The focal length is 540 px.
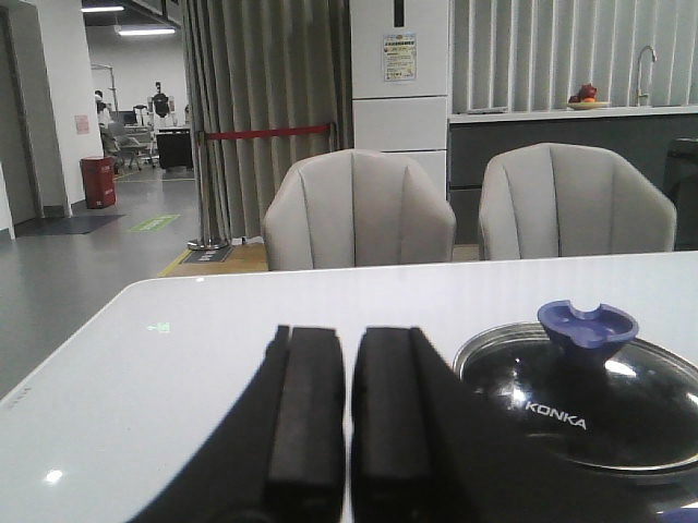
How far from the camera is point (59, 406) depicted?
0.53 metres

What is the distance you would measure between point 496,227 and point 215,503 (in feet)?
4.05

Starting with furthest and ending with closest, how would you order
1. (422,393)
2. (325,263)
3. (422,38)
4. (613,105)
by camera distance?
1. (613,105)
2. (422,38)
3. (325,263)
4. (422,393)

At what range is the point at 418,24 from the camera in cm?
264.2

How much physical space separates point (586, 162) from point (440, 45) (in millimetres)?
1552

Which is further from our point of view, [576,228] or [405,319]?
[576,228]

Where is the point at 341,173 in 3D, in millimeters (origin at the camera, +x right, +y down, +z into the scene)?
(-19, -164, 1334)

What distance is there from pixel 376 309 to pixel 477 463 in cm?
67.3

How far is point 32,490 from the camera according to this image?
41.3 centimetres

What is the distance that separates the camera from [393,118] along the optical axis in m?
2.75

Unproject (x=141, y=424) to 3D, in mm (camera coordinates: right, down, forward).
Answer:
(-190, 169, 495)

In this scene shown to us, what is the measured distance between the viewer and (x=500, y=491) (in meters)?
0.06

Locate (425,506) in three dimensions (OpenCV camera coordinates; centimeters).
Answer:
(1.1, 3.7, 7.5)

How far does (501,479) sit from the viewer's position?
6.5 centimetres

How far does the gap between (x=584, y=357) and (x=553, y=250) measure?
104.9 cm

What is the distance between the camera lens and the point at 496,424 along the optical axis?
79 millimetres

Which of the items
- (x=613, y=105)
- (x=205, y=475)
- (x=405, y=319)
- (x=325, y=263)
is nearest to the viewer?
(x=205, y=475)

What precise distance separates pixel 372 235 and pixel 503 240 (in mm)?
311

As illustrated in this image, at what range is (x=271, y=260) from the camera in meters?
1.24

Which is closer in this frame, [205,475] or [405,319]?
[205,475]

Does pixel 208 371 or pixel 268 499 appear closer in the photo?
pixel 268 499

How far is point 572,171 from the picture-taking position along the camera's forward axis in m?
1.33

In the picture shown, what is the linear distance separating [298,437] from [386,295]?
0.72 metres
